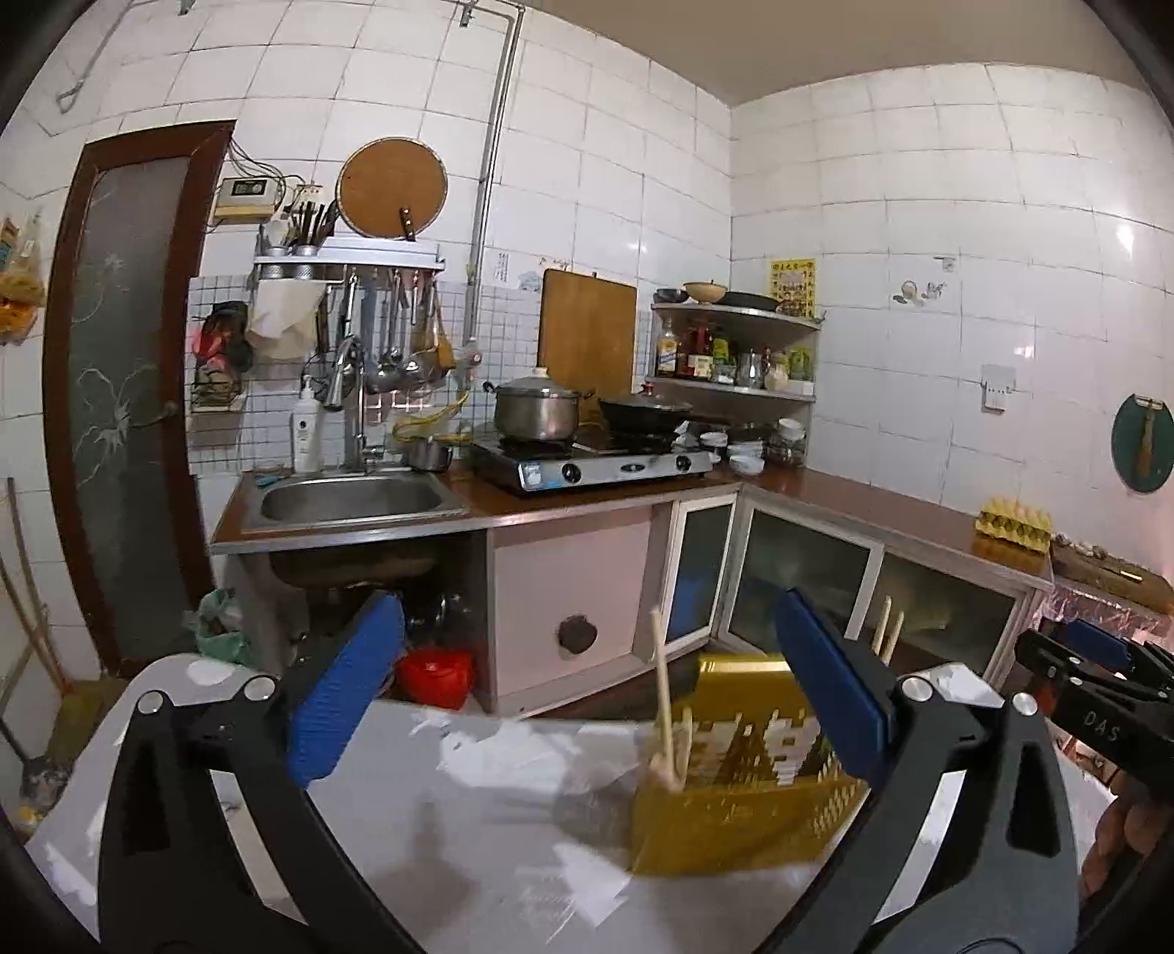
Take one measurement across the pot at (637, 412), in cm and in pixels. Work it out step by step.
True size ≈ 28.0 cm
Edge pixels: (603, 414), (688, 414)
Apparent size = 688 - 603 = 85 px
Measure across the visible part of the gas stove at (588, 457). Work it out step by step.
True size ≈ 67.1 cm
Edge pixels: (473, 467), (684, 450)
Apparent size = √((684 - 473)² + (467 - 450)²) = 212 px
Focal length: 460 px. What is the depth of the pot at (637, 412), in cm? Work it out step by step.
Distance = focal length · true size / apparent size = 460 · 28.0 / 85 = 151.5 cm
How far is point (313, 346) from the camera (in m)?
1.096
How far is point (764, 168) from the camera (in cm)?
182.6
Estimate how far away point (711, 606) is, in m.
1.601
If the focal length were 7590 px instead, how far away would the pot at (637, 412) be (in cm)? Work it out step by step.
Distance = focal length · true size / apparent size = 7590 · 28.0 / 85 = 2500.2 cm
